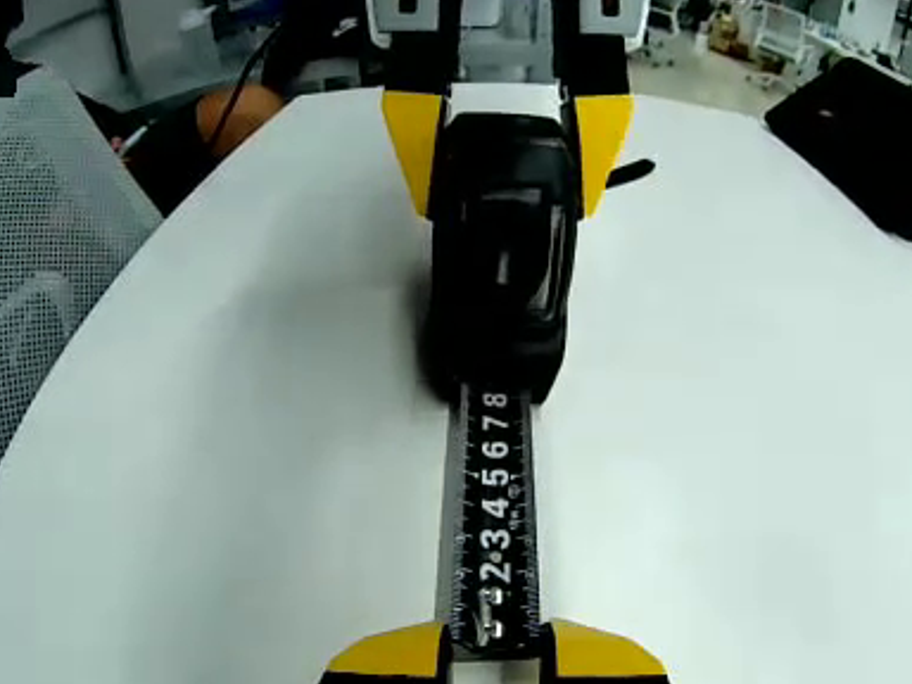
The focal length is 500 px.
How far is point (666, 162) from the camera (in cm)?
33.6
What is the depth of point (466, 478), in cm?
14.5
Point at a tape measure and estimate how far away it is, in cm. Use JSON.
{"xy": [495, 549], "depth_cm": 13.1}
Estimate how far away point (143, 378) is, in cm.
18.5
